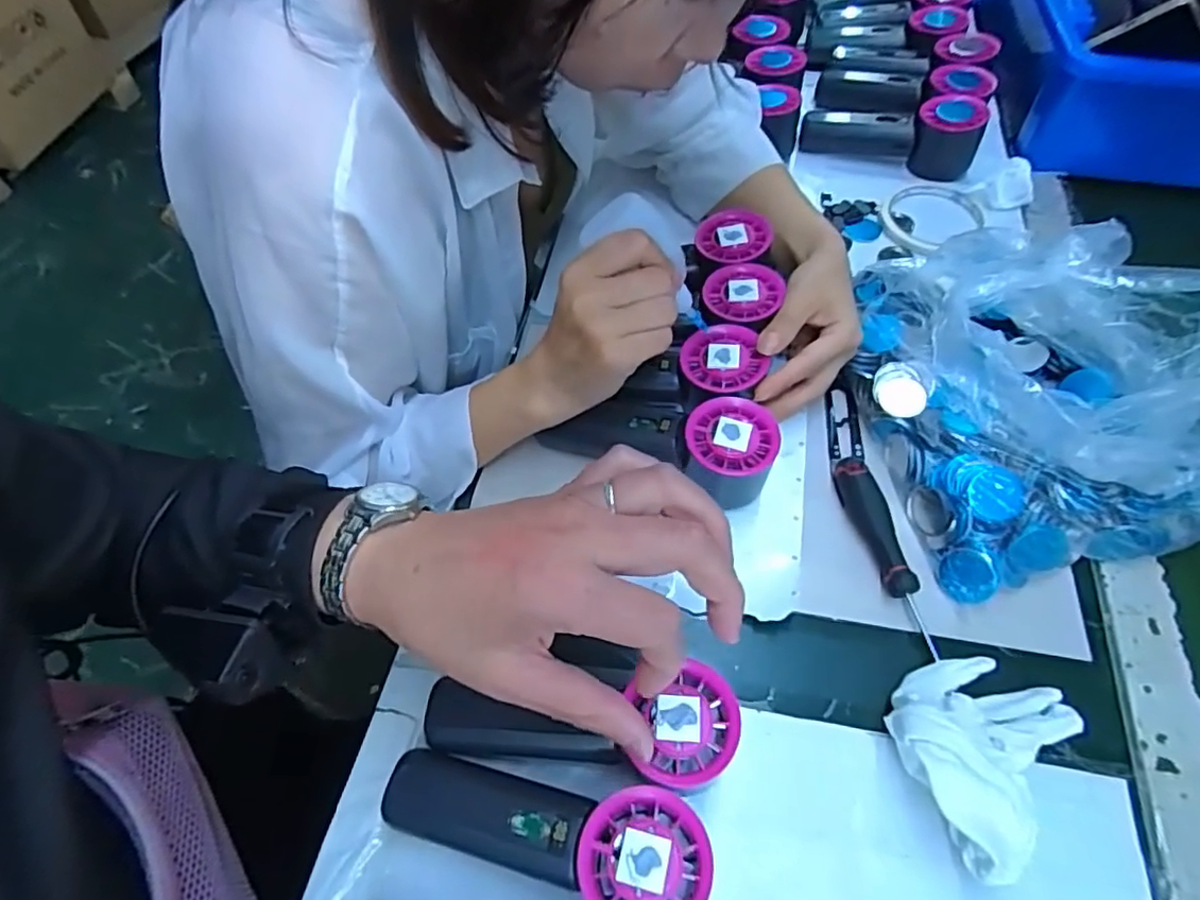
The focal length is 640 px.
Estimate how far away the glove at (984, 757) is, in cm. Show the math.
Opposite edges: (1058, 688), (980, 881)
Physical size: about 10.4 cm
Apparent size = sqrt((1058 - 980)^2 + (881 - 688)^2) = 208 px
Depth = focal length * physical size / apparent size = 640 * 10.4 / 208 = 32.0 cm
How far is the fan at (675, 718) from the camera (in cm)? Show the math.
Opposite edges: (433, 686), (739, 738)
Physical size: about 15.4 cm
Apparent size = sqrt((739 - 433)^2 + (738 - 686)^2) = 310 px
Depth = focal length * physical size / apparent size = 640 * 15.4 / 310 = 31.8 cm
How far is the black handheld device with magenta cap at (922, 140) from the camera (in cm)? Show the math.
Opposite edges: (802, 120), (980, 142)
Physical size: about 16.9 cm
Apparent size = sqrt((980 - 802)^2 + (142 - 120)^2) = 179 px
Depth = focal length * physical size / apparent size = 640 * 16.9 / 179 = 60.4 cm
